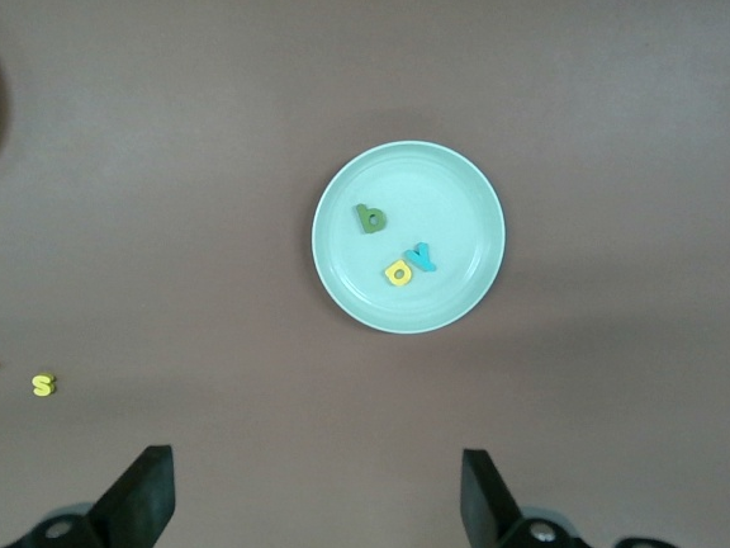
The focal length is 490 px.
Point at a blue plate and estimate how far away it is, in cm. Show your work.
Location: (403, 195)
Edge pixels: (312, 237), (505, 237)
Span in the image = 505 − 312 = 193 px
Physical span ≈ 19.8 cm
Distance from the camera = focal length × physical span / span in the image = 490 × 19.8 / 193 = 50.3 cm
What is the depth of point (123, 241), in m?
0.53
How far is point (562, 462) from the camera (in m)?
0.58
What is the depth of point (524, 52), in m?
0.49
